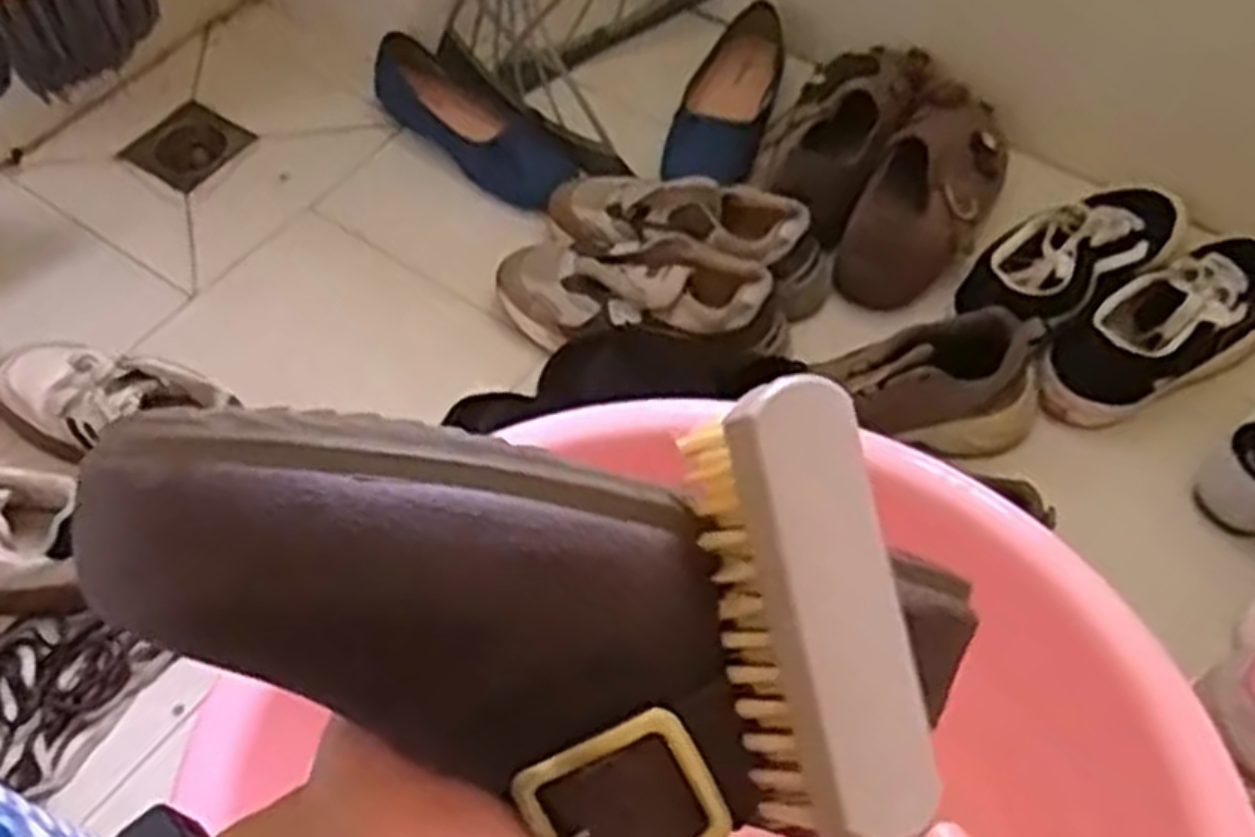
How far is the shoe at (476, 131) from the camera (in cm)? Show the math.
Edges: (381, 40), (580, 175)
True size parallel to the image plane ≈ 23.2 cm
Size in the image = √((580 - 381)² + (175 - 40)²) = 240 px
Focal length ≈ 1150 px
Depth = focal length × true size / size in the image = 1150 × 23.2 / 240 = 111.2 cm
